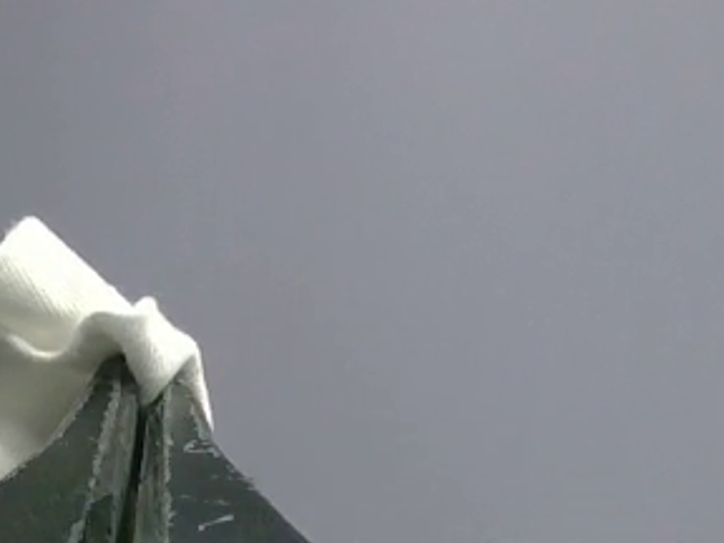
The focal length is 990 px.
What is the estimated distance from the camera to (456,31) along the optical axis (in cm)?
65.8

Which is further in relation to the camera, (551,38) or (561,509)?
(561,509)

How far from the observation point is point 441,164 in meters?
0.68

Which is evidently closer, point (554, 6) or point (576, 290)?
point (554, 6)

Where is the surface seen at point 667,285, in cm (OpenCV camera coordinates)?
(20.2, 0.9, 70.9)

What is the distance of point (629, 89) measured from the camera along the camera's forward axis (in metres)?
0.67

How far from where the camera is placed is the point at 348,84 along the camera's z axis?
0.67m

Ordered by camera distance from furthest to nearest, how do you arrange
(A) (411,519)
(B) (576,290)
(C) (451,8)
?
(A) (411,519) → (B) (576,290) → (C) (451,8)

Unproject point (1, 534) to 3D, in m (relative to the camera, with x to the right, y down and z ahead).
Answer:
(-0.030, 0.022, 0.079)

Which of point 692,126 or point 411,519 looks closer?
point 692,126

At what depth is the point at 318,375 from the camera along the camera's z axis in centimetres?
72.8

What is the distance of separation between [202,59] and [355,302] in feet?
0.66

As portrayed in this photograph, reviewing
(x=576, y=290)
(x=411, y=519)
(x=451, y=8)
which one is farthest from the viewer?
(x=411, y=519)

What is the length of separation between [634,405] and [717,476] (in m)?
0.08

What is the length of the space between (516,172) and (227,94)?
0.660ft

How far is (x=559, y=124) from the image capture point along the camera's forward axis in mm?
677

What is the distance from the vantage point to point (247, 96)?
26.24 inches

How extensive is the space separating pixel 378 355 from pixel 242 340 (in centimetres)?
9.9

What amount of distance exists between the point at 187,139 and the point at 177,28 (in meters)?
0.07

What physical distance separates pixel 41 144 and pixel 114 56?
82 millimetres

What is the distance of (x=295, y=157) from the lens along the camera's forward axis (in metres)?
0.68

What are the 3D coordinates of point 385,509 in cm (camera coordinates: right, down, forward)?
(1.6, 17.9, 75.7)

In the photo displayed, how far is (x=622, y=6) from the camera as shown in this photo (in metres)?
0.66
